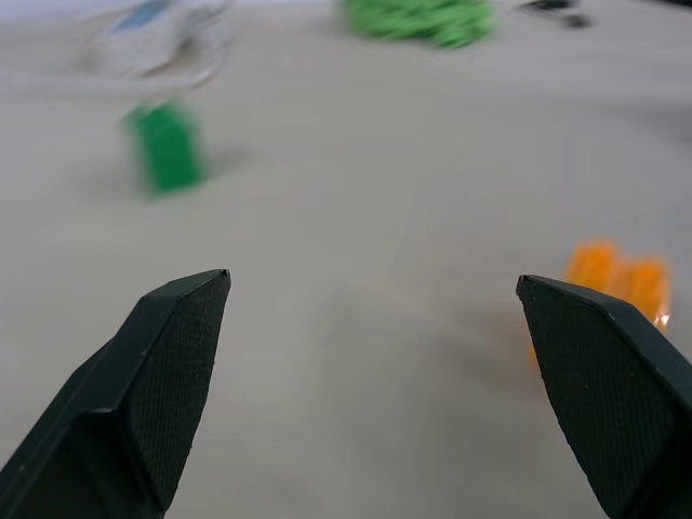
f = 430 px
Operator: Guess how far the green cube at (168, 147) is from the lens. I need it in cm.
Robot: 24.9 cm
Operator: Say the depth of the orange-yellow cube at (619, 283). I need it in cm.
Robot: 15.6 cm
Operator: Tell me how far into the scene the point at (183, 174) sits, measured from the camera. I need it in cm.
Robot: 25.5 cm
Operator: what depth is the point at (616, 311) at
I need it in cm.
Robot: 7.2 cm
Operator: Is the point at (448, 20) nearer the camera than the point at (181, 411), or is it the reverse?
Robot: The point at (181, 411)
